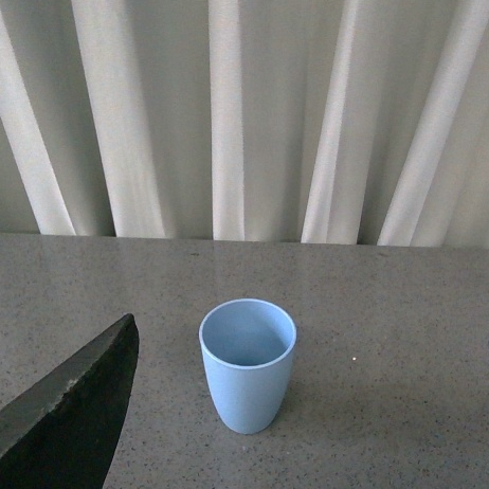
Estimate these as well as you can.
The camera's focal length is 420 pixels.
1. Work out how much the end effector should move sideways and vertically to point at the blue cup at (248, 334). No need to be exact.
Left by 1 in; down by 8 in
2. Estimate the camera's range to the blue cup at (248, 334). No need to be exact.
15 in
